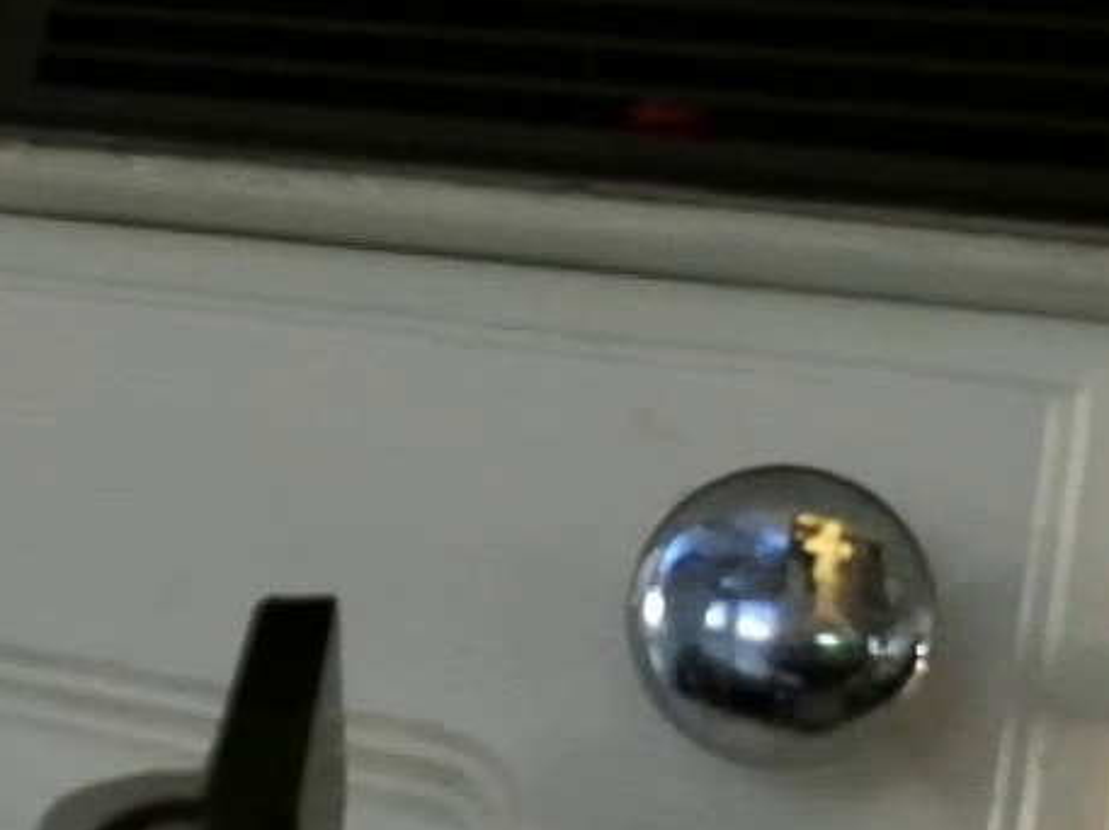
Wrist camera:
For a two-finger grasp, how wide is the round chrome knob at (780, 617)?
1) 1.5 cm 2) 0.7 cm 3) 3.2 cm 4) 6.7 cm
3

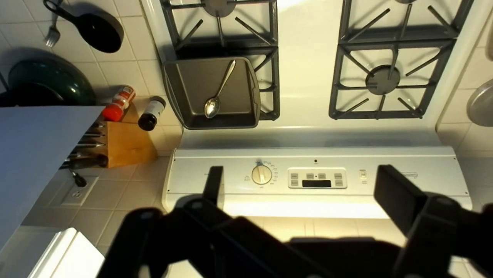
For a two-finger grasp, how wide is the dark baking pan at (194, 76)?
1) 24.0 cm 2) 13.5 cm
1

